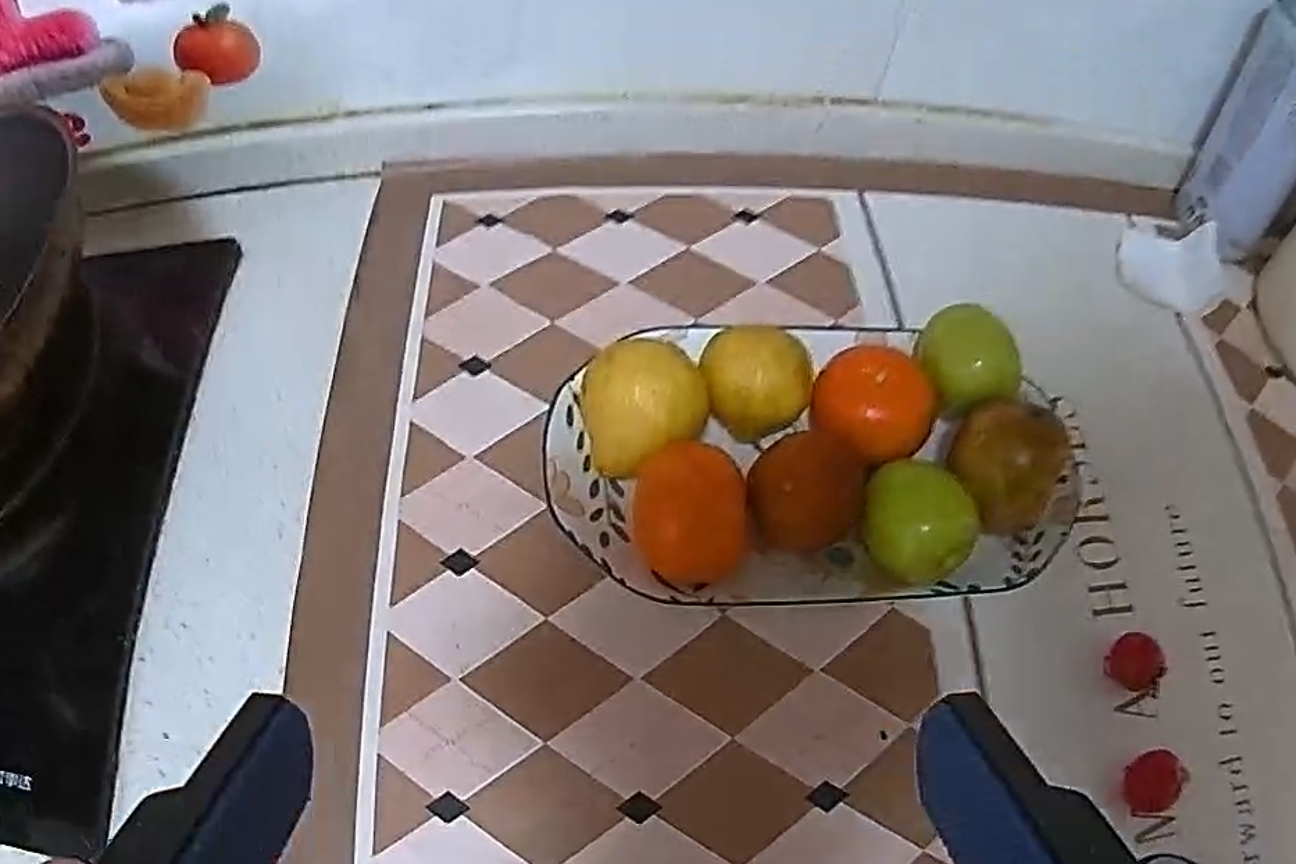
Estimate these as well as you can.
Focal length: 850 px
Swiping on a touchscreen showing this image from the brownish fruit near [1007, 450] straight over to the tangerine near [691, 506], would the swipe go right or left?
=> Left
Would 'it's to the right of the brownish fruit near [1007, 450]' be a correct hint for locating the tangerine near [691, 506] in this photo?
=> No
